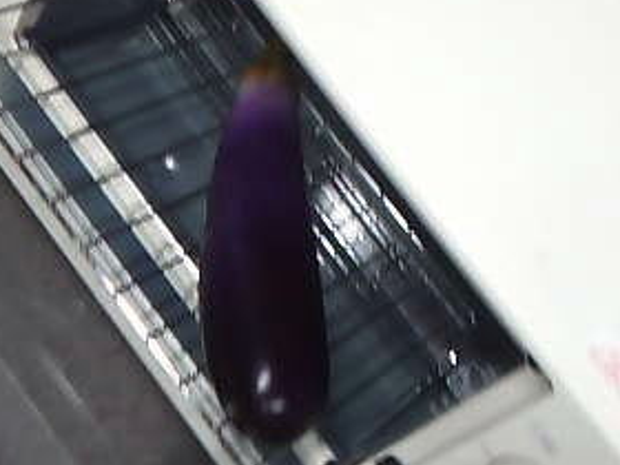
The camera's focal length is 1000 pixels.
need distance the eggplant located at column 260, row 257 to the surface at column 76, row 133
0.129 meters.

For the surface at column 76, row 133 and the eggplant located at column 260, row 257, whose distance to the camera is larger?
The surface at column 76, row 133.

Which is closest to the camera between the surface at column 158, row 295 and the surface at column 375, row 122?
The surface at column 375, row 122.

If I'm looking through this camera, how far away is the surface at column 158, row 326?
0.482 meters.

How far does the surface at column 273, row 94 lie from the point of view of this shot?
0.456 meters.

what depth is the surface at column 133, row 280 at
0.482 meters.

